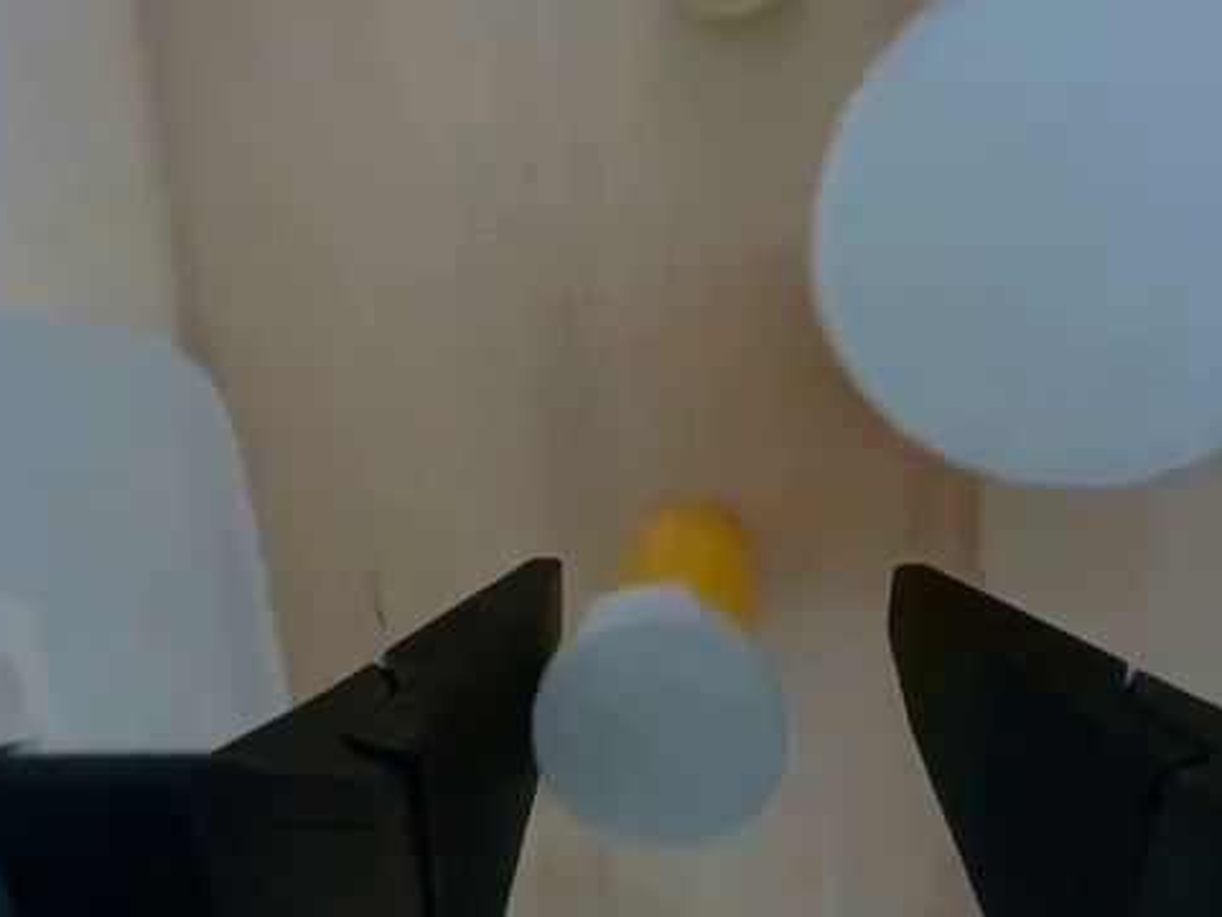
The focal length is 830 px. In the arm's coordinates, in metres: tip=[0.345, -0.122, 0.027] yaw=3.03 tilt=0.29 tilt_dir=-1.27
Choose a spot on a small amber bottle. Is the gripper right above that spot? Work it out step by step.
Small amber bottle: pixel (660, 701)
Where the gripper would land: (742, 611)
Error right in the picture ≈ -0.008 m
Error up in the picture ≈ -0.004 m
Picture right, in the arm's axes = (cos(yaw), sin(yaw)) = (cos(3.03), sin(3.03)) = (-0.994, 0.111)
Picture up, in the arm's axes = (-sin(yaw), cos(yaw)) = (-0.111, -0.994)
Move = error right × picture right + error up × picture up = -0.008 × (-0.994, 0.111) + (-0.004) × (-0.111, -0.994) = (0.008, 0.003) m
New position = tip + move = (0.345, -0.122) + (0.008, 0.003) = (0.353, -0.119) m
Length of the move = √(0.008² + 0.003²) = 0.009 m
Lined up (within 0.02 m)? 0.009 < 0.02, so yes
